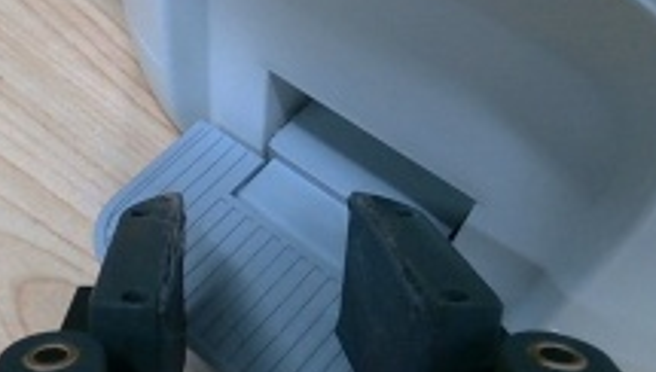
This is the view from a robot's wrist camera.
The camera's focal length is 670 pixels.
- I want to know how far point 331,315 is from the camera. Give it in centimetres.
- Approximately 10 cm.
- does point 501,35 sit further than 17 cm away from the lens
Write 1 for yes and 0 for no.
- 0
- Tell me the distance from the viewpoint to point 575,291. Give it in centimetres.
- I'd say 10 cm.
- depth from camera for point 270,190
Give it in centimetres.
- Its depth is about 13 cm.
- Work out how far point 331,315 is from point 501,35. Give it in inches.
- It's about 2 in.
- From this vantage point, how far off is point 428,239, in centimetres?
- Estimated at 9 cm.
